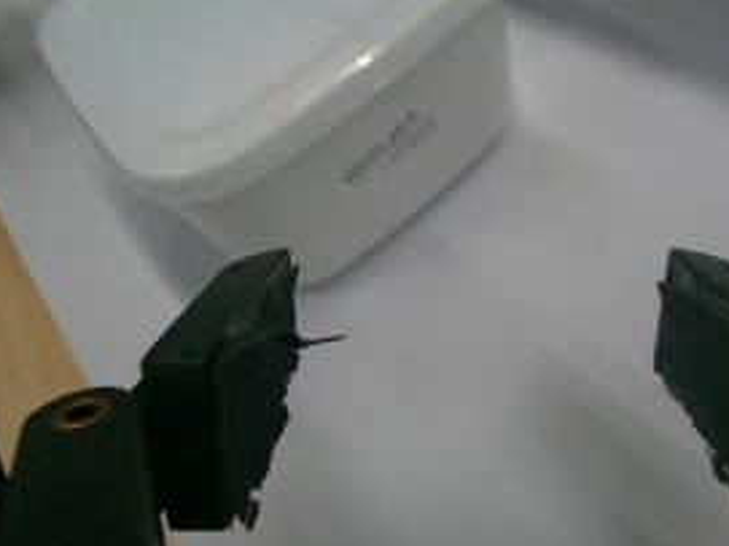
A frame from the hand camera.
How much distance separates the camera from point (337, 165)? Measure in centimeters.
Looks like 14.3 cm.
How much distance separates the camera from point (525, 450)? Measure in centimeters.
Looks like 13.9 cm.
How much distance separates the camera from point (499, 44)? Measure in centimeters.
Looks like 15.2 cm.
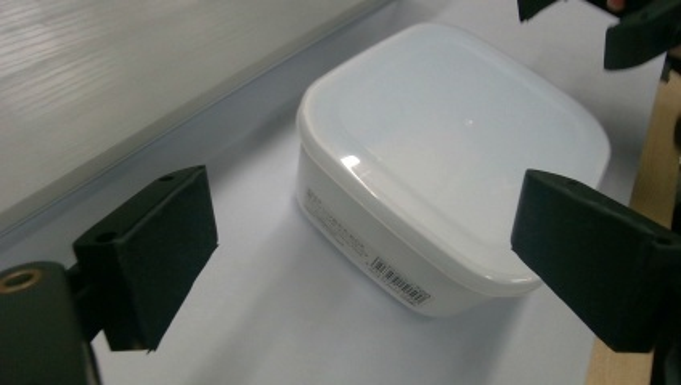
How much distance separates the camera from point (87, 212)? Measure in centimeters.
Looks like 15.8 cm.
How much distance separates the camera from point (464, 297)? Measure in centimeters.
Looks like 12.7 cm.
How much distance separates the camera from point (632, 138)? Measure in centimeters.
Looks like 27.8 cm.
